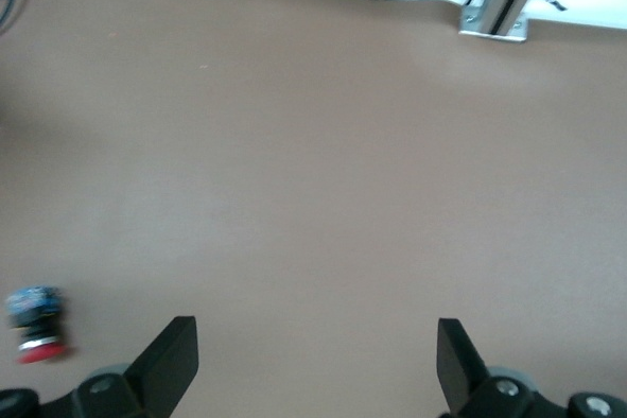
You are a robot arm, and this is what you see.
To be level with the blurred red-capped button seen at (35, 321), the gripper must still advance 27cm.
With respect to the gripper tips, the lateral displacement of the blurred red-capped button seen at (35, 321) is 32cm to the left.
